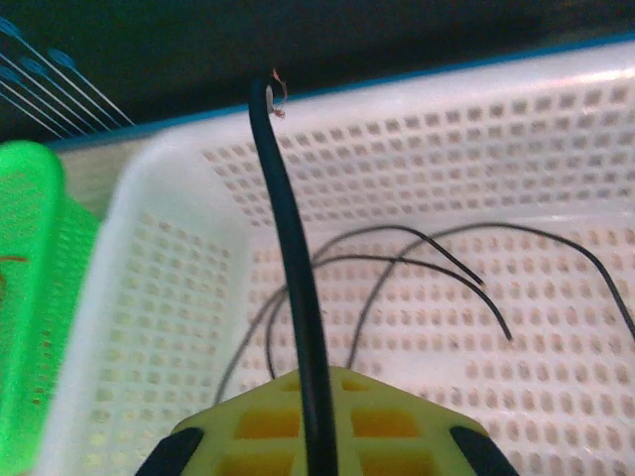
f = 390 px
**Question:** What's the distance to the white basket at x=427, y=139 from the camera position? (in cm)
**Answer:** 21.3 centimeters

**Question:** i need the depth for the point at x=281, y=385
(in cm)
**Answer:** 7.9 centimeters

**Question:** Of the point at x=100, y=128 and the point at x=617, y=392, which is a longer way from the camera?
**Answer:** the point at x=100, y=128

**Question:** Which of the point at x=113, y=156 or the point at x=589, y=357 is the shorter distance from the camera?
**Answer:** the point at x=589, y=357

